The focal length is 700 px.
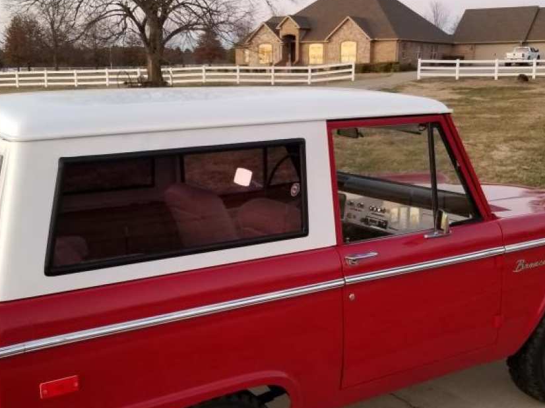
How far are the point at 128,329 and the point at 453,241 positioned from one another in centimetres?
162

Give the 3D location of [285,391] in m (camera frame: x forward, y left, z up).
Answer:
(2.87, -0.05, -0.79)

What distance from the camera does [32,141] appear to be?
89.8 inches

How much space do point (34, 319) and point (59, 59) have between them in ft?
232

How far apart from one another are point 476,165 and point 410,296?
997 centimetres

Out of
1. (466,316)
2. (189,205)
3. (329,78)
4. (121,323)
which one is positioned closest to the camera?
(121,323)

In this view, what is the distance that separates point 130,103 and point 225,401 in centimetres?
121

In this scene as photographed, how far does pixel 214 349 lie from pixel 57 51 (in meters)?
65.6

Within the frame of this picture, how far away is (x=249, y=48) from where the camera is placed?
188 feet

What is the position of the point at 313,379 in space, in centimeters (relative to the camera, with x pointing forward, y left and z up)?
(290, -17, -74)

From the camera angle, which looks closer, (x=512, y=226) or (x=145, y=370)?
(x=145, y=370)

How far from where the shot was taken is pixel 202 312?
2527 mm

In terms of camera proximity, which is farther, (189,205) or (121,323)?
(189,205)

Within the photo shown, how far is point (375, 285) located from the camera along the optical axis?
299 cm

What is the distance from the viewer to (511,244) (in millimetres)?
3434

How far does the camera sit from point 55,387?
228cm

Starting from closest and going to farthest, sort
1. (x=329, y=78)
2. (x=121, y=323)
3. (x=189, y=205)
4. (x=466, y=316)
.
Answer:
1. (x=121, y=323)
2. (x=189, y=205)
3. (x=466, y=316)
4. (x=329, y=78)

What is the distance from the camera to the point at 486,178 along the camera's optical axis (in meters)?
11.5

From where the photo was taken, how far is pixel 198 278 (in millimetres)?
2556

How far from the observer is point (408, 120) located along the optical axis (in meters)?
3.25

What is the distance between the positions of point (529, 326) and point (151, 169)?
219 centimetres

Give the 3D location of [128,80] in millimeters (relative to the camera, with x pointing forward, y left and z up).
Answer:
(37892, 7719, 6631)
